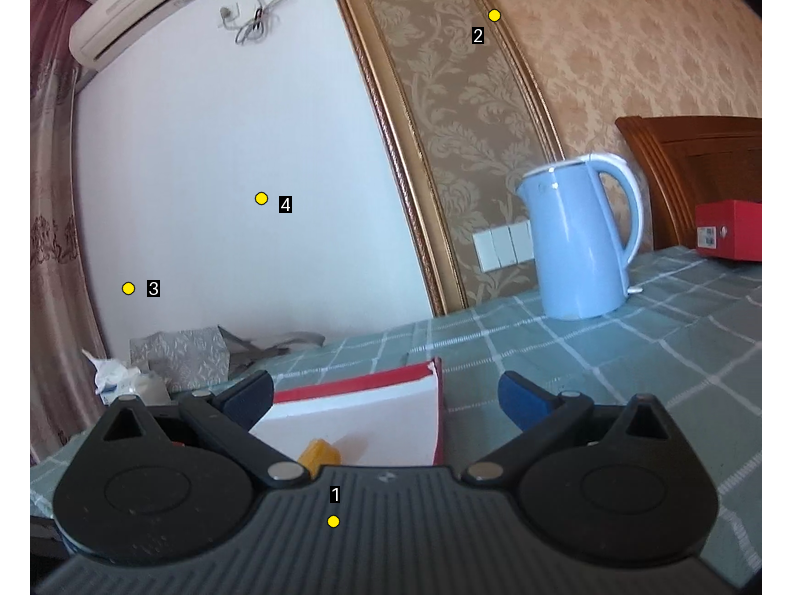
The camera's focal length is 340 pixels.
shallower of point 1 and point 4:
point 1
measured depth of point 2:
64cm
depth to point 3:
96cm
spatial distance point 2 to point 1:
101cm
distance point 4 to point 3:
64cm
